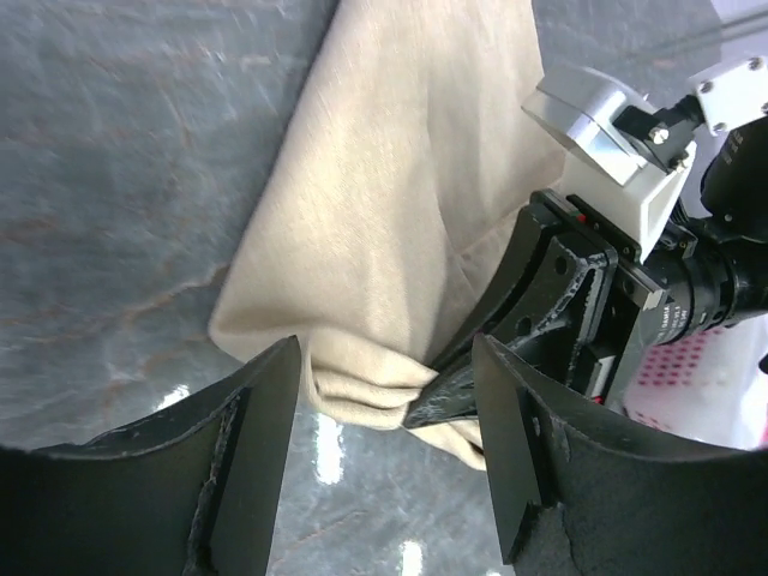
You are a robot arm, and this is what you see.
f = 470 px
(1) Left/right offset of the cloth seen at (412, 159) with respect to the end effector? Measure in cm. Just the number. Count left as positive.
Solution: -1.3
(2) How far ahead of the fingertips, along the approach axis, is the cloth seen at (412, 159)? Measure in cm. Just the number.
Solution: 12.8
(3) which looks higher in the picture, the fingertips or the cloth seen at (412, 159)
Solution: the cloth seen at (412, 159)
